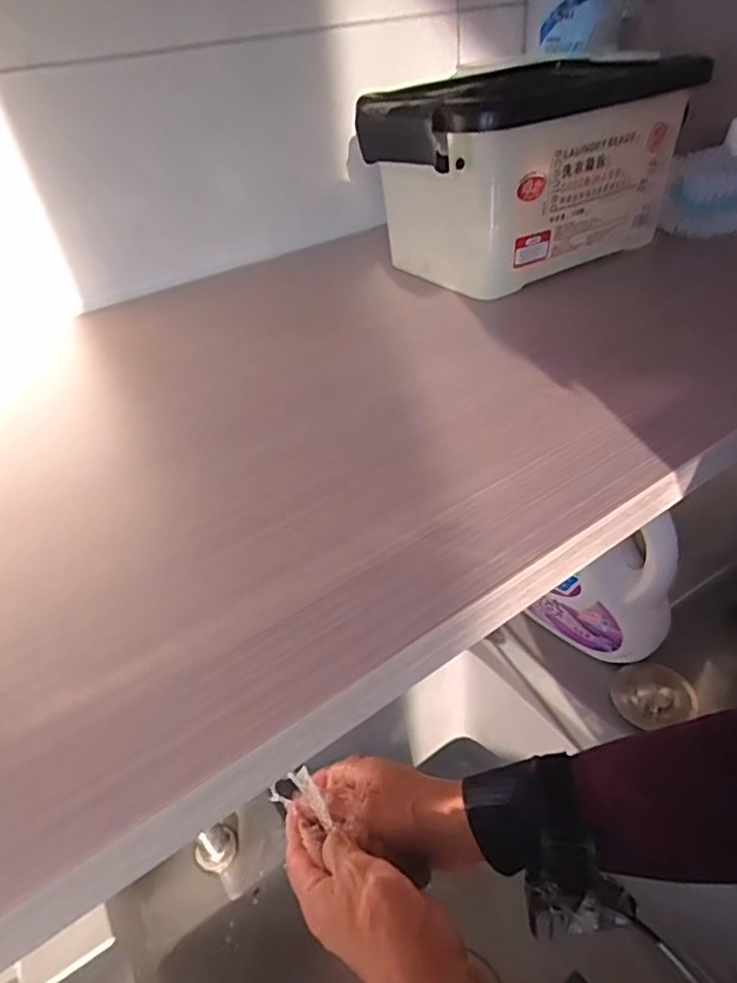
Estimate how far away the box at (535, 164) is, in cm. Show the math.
Edge pixels: (360, 153), (713, 69)
Real size ~ 21.7 cm
Apparent size = sqrt((713 - 360)**2 + (153 - 69)**2) = 363 px
Focal length ~ 600 px
Distance from the camera = focal length * real size / apparent size = 600 * 21.7 / 363 = 35.9 cm
